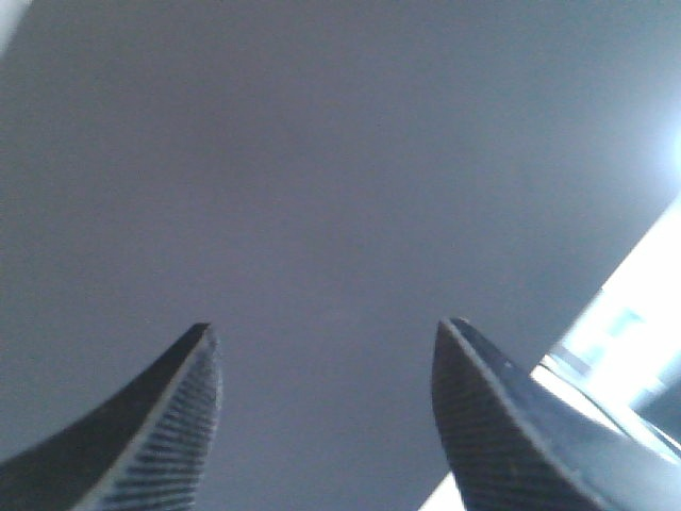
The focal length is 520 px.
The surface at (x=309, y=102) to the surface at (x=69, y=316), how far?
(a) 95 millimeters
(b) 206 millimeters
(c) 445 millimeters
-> (b) 206 millimeters
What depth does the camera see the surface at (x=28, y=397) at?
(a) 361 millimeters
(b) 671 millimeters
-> (a) 361 millimeters
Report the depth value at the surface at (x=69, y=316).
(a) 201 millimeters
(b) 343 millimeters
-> (b) 343 millimeters
